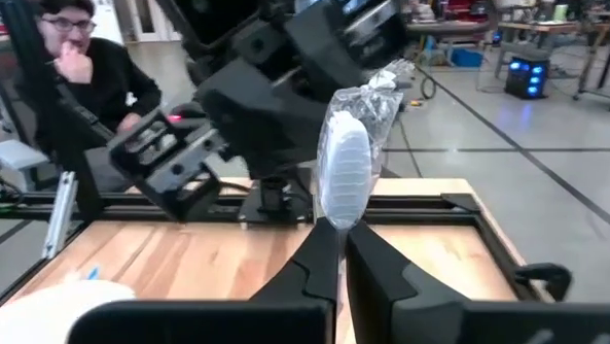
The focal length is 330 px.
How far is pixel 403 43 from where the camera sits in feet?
0.675

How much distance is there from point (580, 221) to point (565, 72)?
3.273 meters

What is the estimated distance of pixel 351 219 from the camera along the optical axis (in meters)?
0.099

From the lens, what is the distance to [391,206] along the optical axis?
642 millimetres

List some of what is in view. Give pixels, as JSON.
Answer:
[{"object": "clear wrapper", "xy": [346, 165]}, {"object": "seated person", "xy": [77, 65]}]

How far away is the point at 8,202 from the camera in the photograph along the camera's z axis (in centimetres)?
69.6

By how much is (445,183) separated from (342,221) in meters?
0.675

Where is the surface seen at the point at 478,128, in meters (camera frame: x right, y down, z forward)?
(1.732, -0.435, 3.304)

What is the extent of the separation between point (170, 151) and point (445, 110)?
13.314 ft

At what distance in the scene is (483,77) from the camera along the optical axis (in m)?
5.025

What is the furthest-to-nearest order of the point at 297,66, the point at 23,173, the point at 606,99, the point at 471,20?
1. the point at 471,20
2. the point at 606,99
3. the point at 23,173
4. the point at 297,66

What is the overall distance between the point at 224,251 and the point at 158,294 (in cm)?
11.7

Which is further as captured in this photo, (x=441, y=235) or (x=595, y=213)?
(x=595, y=213)

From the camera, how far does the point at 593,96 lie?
3.937m

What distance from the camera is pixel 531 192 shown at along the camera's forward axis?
2243mm

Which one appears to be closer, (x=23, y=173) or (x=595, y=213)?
(x=23, y=173)

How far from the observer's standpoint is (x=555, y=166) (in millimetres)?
2553

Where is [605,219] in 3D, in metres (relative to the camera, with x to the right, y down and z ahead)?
(1.770, 0.282, 1.934)
